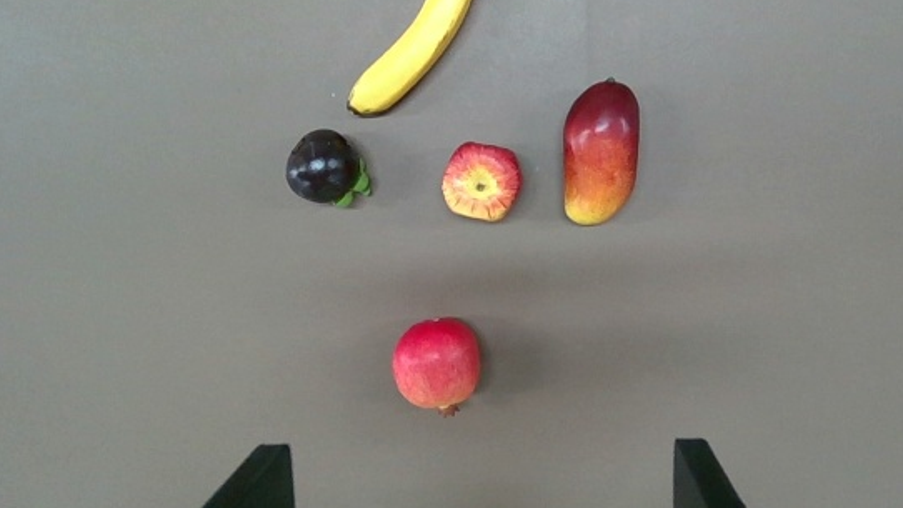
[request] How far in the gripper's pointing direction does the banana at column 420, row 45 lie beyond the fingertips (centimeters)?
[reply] 37.8
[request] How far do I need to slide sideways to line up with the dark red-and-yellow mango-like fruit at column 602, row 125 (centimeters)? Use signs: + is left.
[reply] -6.9
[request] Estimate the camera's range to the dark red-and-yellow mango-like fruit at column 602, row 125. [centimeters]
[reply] 51.8
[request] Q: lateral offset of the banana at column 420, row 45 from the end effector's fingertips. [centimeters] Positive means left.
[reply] +7.8
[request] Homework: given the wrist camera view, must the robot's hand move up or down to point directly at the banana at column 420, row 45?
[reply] up
